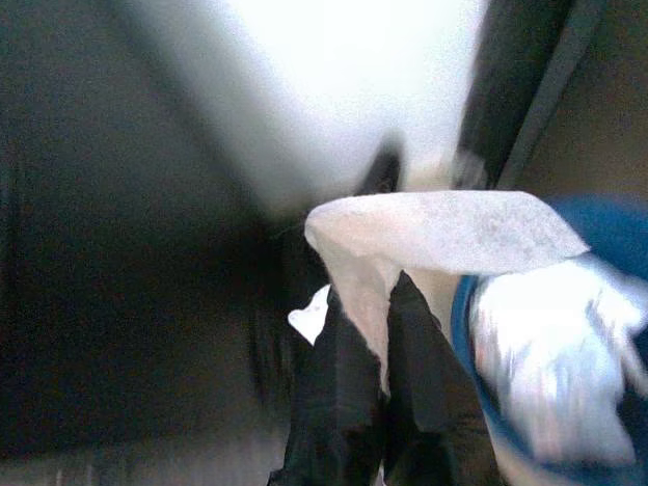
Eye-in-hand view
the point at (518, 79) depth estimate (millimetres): 512
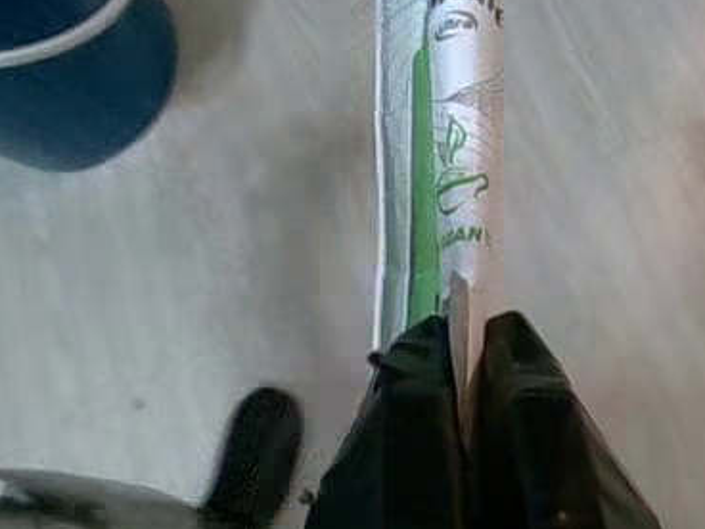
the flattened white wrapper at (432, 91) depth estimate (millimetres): 122
